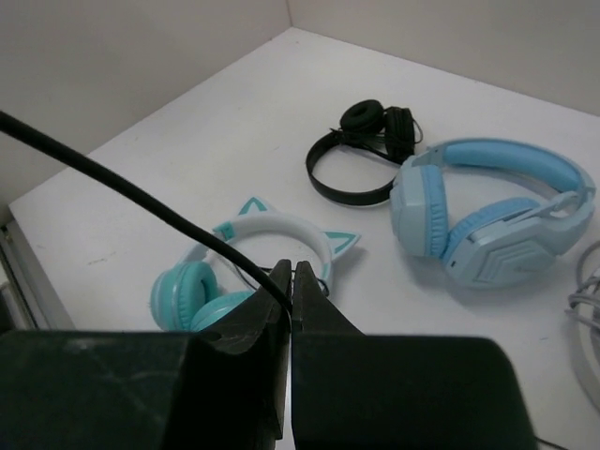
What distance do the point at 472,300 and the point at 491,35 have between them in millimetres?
415

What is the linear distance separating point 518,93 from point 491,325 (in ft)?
1.322

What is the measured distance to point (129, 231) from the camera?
542 mm

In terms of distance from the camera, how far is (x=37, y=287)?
0.515 metres

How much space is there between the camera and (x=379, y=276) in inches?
16.70

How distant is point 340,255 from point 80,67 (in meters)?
0.545

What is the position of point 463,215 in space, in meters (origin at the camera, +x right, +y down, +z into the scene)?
(0.193, -0.009, 0.455)

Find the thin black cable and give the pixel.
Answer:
(141, 202)

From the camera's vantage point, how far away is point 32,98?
0.581 metres

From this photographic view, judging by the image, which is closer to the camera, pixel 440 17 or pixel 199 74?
pixel 440 17

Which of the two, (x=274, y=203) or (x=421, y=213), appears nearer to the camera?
(x=421, y=213)

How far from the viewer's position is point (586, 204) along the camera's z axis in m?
0.355

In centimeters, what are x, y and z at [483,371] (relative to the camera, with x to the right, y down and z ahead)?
(1.5, 1.3, 3.1)

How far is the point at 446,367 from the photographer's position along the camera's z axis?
0.103ft

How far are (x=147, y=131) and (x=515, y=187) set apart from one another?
62.7 cm

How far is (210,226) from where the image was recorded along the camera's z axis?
51.8 cm

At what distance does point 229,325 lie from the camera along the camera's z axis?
81mm

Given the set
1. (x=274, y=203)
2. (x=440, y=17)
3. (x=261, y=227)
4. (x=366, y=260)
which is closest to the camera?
(x=366, y=260)
